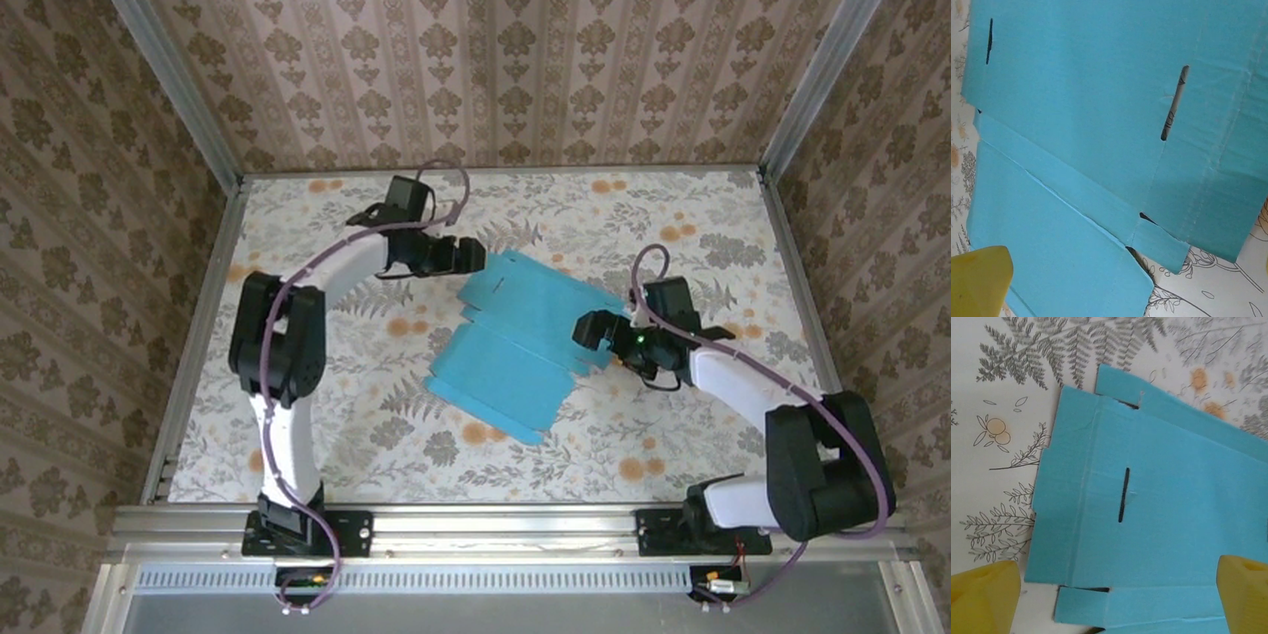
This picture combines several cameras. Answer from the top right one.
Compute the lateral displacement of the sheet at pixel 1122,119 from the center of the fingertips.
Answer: 0.4 inches to the left
